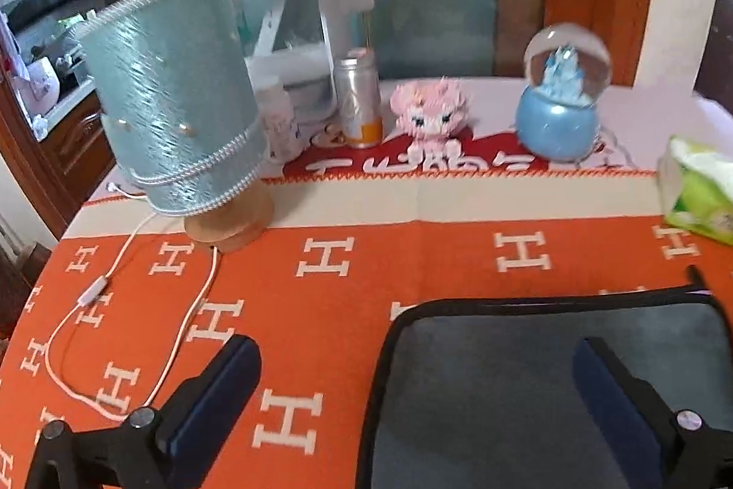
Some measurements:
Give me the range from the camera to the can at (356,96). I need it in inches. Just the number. 15.7
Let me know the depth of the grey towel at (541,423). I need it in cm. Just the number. 20.5
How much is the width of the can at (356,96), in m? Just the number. 0.050
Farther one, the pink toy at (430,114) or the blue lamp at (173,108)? pink toy
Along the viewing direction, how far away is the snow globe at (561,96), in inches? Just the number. 14.4
